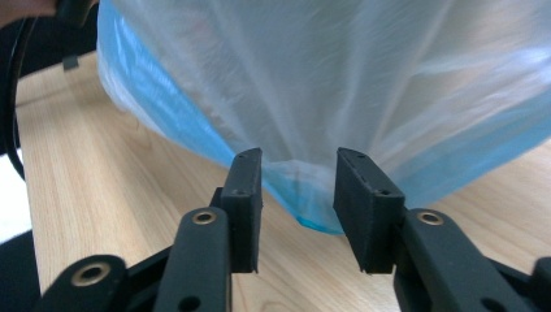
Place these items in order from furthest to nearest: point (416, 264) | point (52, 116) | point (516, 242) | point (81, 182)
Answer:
point (52, 116)
point (81, 182)
point (516, 242)
point (416, 264)

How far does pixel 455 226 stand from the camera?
0.065 m

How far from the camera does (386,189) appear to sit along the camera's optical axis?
0.075 metres

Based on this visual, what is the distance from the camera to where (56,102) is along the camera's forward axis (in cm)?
34.0

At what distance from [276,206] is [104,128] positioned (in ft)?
0.681

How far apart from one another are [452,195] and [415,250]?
0.473ft

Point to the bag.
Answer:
[312,209]

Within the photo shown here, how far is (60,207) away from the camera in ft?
0.705

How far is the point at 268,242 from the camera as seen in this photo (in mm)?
173

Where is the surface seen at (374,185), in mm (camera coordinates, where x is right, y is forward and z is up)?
(27, 77, -8)

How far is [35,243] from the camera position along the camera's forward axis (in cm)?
19.3

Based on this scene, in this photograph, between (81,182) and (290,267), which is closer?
(290,267)

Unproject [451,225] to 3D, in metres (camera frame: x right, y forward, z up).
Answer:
(0.041, 0.066, -0.016)

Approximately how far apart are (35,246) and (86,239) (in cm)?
3.6

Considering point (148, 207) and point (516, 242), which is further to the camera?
point (148, 207)

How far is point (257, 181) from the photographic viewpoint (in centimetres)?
8.7

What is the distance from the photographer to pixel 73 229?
19.8 centimetres
